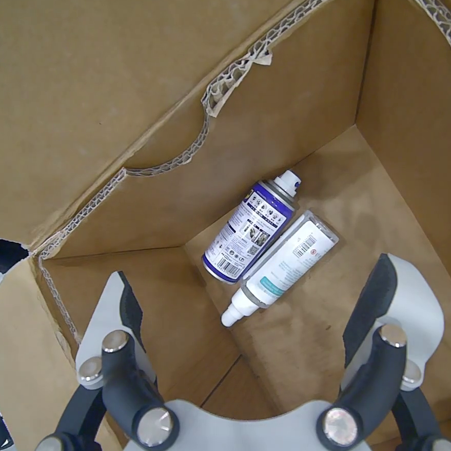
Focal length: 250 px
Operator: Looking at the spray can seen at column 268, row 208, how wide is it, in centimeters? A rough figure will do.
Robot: 4 centimeters, roughly.
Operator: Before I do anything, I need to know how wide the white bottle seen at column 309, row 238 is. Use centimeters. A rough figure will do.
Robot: It's about 4 centimeters across.
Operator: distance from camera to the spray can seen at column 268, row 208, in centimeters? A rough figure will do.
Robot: The spray can seen at column 268, row 208 sits about 21 centimeters away.
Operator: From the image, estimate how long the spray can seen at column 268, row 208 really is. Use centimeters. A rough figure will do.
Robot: It measures roughly 12 centimeters.
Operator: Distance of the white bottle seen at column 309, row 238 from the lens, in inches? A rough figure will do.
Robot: 8 inches from the camera.
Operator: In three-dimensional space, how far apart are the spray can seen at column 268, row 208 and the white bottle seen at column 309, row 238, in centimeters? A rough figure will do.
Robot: 4 centimeters or so.
